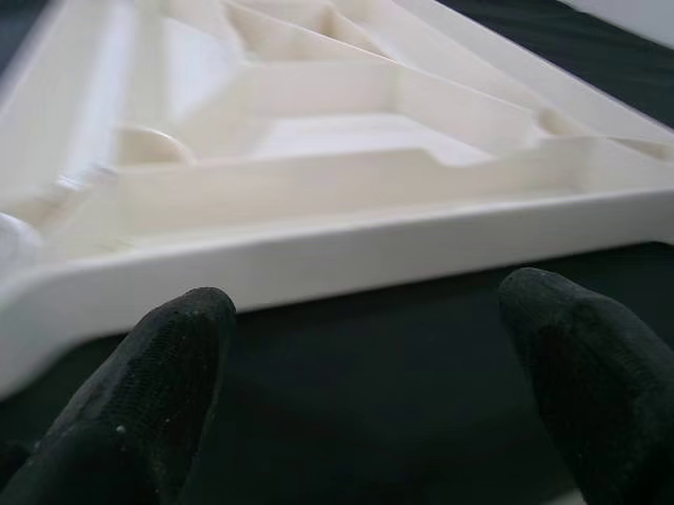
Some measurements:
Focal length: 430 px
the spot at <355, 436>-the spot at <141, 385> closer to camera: The spot at <141, 385>.
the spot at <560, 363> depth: 8 cm.
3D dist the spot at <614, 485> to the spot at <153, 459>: 7 cm.
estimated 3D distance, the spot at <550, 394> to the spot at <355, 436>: 7 cm.
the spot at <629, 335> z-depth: 7 cm.
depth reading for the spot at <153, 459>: 6 cm.
